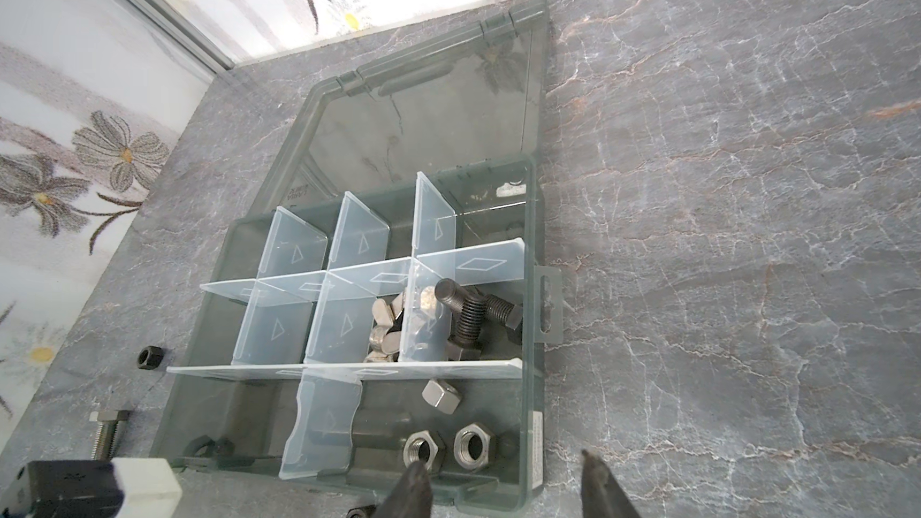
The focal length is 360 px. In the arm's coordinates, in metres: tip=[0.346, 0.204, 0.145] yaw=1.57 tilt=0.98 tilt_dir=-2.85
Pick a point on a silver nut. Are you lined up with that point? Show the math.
Silver nut: pixel (473, 440)
Where the gripper would land if it went straight down: (591, 470)
Offset right in the image: about -0.071 m
Offset up in the image: about 0.016 m
Image right, in the arm's axes = (cos(yaw), sin(yaw)) = (cos(1.57), sin(1.57)) = (0.001, 1.000)
Image up, in the arm's axes = (-sin(yaw), cos(yaw)) = (-1.000, 0.001)
Move = offset right * image right + offset up * image up = -0.071 * (0.001, 1.000) + 0.016 * (-1.000, 0.001) = (-0.016, -0.071) m
Goal = tip + move = (0.346, 0.204) + (-0.016, -0.071) = (0.330, 0.133) m
Distance to move = sqrt((-0.016)^2 + (-0.071)^2) = 0.073 m
Lined up (within 0.02 m)? 0.073 >= 0.02, so no
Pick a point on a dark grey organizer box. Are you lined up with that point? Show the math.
Dark grey organizer box: pixel (263, 406)
Where the gripper would land if it went straight down: (591, 470)
Offset right in the image: about -0.272 m
Offset up in the image: about 0.046 m
Image right, in the arm's axes = (cos(yaw), sin(yaw)) = (cos(1.57), sin(1.57)) = (0.001, 1.000)
Image up, in the arm's axes = (-sin(yaw), cos(yaw)) = (-1.000, 0.001)
Move = offset right * image right + offset up * image up = -0.272 * (0.001, 1.000) + 0.046 * (-1.000, 0.001) = (-0.046, -0.272) m
Goal = tip + move = (0.346, 0.204) + (-0.046, -0.272) = (0.300, -0.068) m
Distance to move = sqrt((-0.046)^2 + (-0.272)^2) = 0.276 m
Lined up (within 0.02 m)? 0.276 >= 0.02, so no
